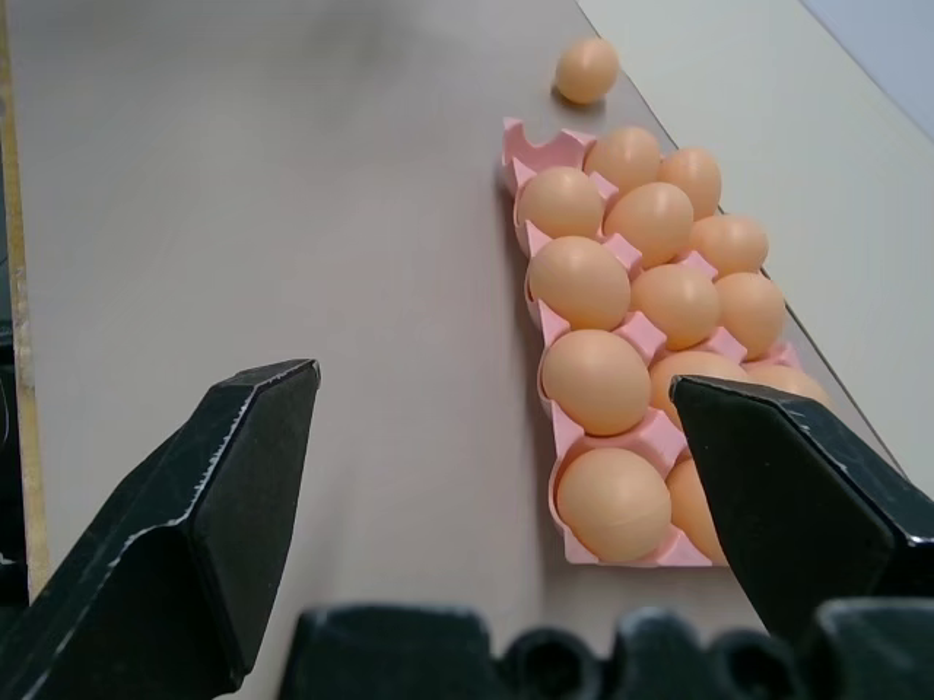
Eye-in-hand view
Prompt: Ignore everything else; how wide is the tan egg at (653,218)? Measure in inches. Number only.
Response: 1.5

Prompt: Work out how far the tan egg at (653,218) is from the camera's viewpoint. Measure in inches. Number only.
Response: 11.0

